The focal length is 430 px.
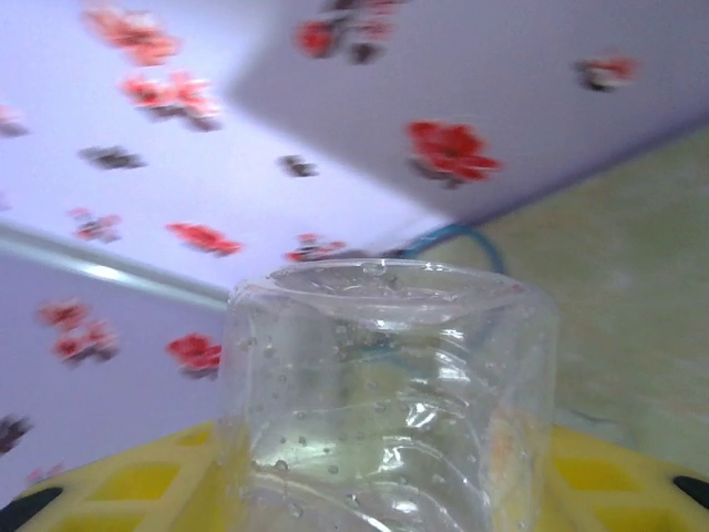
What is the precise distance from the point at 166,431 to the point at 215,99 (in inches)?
24.36

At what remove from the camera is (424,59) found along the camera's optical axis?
1.183 feet

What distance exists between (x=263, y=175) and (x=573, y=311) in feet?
1.236

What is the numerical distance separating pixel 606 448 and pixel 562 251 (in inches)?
16.00

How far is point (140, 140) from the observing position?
49.2cm

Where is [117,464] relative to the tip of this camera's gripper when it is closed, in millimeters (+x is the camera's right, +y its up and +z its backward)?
(-41, 4, 23)

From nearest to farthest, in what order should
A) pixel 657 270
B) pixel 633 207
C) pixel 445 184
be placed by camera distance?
1. pixel 657 270
2. pixel 633 207
3. pixel 445 184

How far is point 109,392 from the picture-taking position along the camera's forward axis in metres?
0.742

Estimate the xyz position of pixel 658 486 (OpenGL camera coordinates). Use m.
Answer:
(0.042, -0.031, -0.060)

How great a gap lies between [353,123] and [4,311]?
2.146 feet

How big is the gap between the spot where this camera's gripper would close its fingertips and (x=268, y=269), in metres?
0.704

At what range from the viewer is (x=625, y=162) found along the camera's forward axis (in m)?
0.420

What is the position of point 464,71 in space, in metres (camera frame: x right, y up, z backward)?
(0.091, 0.167, -0.366)

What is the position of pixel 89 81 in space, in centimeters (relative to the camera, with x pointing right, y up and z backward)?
(-26.4, 18.2, -42.0)

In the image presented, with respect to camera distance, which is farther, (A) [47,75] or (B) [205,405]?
(B) [205,405]

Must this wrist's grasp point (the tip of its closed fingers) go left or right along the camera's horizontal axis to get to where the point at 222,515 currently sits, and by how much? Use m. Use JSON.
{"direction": "left", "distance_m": 0.024}

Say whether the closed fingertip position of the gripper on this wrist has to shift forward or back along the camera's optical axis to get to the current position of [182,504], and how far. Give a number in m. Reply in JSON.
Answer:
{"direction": "back", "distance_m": 0.034}

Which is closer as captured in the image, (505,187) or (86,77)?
(86,77)

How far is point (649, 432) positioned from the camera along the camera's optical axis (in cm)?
32.9

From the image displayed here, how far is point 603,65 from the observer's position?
0.347m

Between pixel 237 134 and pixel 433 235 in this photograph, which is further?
pixel 433 235

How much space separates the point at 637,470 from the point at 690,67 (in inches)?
15.80

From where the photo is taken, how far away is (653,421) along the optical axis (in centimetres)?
32.9

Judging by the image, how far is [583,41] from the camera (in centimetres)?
33.1

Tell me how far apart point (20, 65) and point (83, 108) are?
0.059 m

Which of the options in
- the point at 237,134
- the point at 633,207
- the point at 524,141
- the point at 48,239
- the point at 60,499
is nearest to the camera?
the point at 60,499

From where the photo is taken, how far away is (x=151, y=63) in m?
0.394
